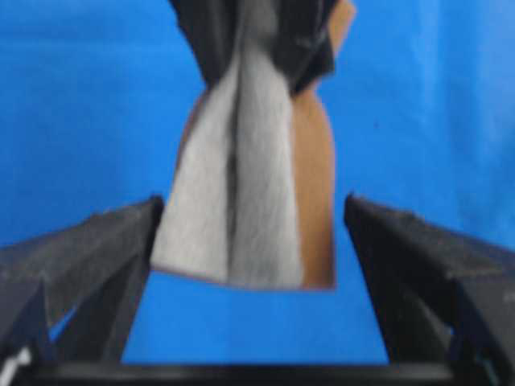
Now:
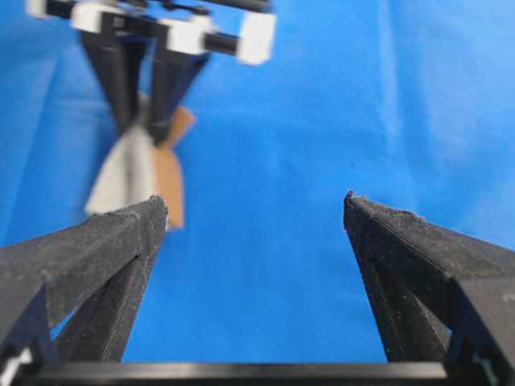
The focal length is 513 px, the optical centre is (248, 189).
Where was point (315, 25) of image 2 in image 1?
out of view
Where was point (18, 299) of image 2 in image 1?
on the gripper
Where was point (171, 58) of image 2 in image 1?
moved
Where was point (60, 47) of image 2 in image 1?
out of view
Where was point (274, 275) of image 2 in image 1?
hidden
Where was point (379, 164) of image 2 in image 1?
[412, 128]
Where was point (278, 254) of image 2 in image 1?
hidden
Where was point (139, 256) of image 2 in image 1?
on the gripper
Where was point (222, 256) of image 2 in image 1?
hidden
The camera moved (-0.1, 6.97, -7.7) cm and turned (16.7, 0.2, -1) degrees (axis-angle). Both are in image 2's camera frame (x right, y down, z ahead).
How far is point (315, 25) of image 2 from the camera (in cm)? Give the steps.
In image 1: out of view, so can't triangulate
Estimated depth ~ 42.5 cm
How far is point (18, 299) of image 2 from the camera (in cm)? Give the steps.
In image 1: it moves with the camera, so can't triangulate
Estimated depth ~ 9.1 cm
